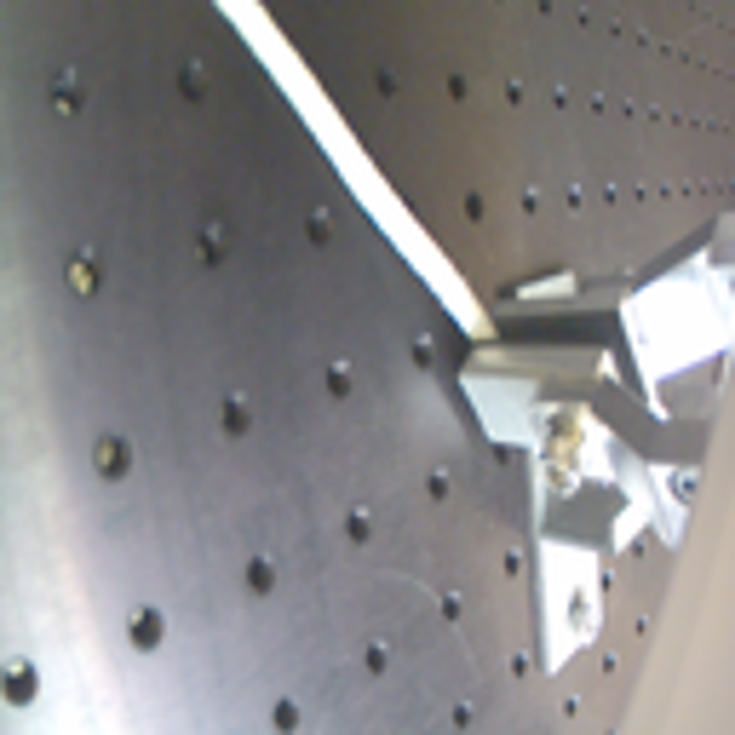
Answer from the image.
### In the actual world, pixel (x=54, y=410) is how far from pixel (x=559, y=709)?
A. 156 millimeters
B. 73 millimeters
A.

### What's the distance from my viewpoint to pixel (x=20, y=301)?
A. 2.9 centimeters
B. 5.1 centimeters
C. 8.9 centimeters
C.

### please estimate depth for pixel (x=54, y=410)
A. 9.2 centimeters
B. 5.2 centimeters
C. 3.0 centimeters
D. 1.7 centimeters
A.

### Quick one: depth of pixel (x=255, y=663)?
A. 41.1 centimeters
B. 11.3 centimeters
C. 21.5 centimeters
B.

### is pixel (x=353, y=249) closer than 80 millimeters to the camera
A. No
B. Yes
A.

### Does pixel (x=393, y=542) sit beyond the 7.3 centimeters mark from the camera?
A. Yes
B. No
A.

